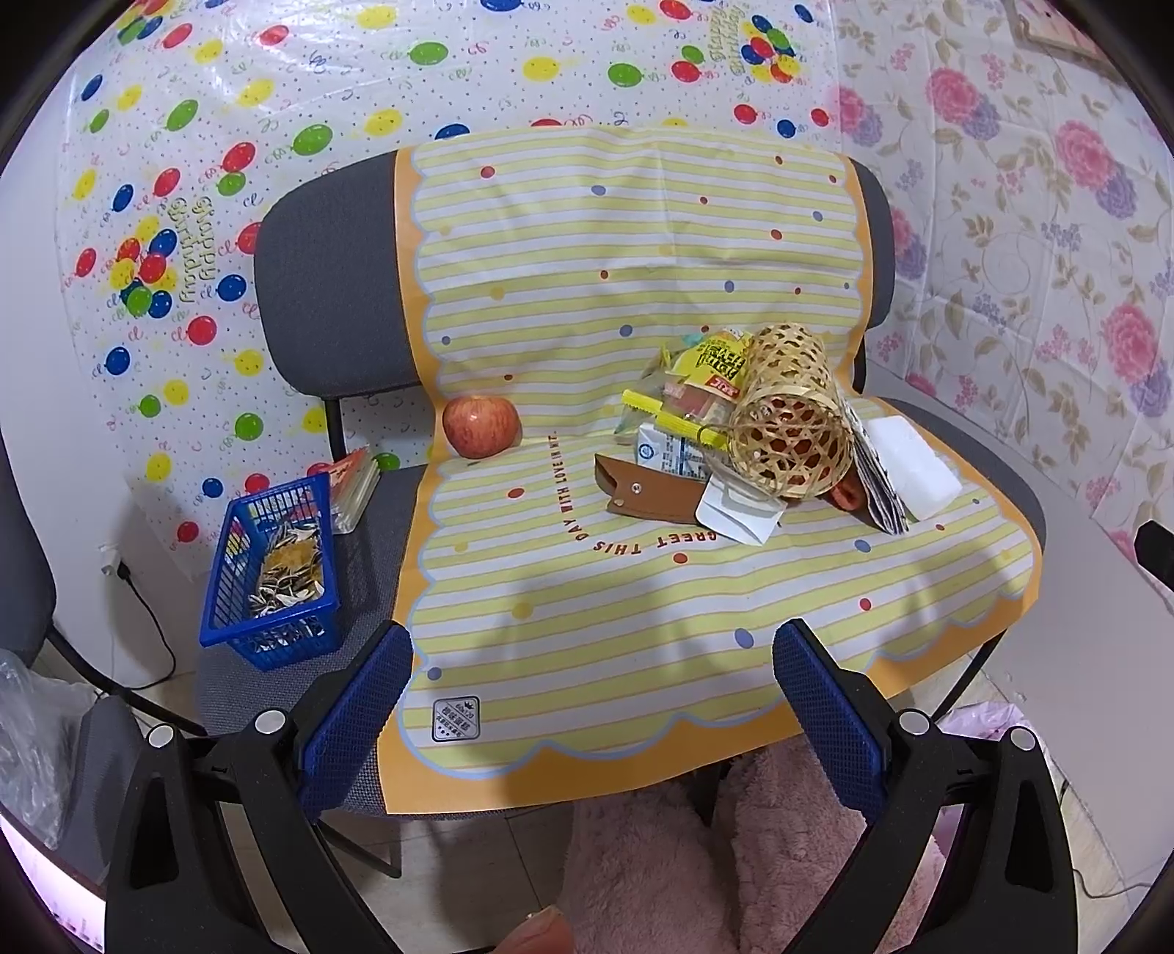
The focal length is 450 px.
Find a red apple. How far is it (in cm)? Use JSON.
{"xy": [481, 426], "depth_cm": 44.6}
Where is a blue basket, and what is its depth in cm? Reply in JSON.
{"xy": [276, 566], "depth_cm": 30.3}
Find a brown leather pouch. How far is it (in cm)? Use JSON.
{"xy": [646, 496], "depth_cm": 34.7}
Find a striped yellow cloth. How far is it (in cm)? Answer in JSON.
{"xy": [588, 602], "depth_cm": 29.1}
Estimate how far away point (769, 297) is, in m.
0.478
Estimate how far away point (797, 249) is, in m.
0.447
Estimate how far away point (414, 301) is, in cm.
41.0
